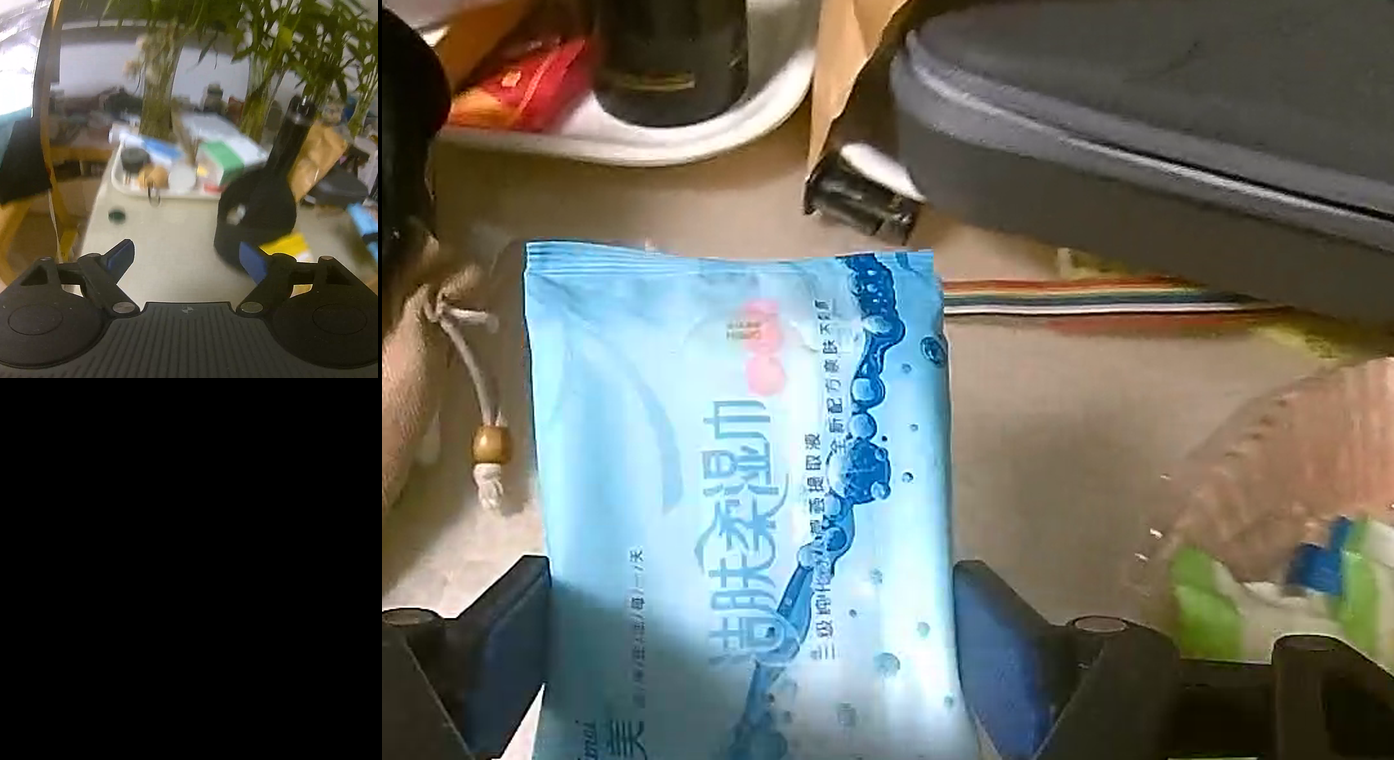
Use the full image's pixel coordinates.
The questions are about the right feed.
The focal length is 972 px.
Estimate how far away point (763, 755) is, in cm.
12.2
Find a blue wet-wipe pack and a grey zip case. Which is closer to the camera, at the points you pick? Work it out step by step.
Blue wet-wipe pack: pixel (750, 486), depth ≈ 13.6 cm
Grey zip case: pixel (1196, 97), depth ≈ 25.8 cm
Compare the depths: 13.6 < 25.8
Answer: blue wet-wipe pack
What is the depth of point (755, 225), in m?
0.35
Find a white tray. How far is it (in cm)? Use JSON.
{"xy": [641, 136], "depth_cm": 37.4}
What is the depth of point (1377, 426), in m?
0.26
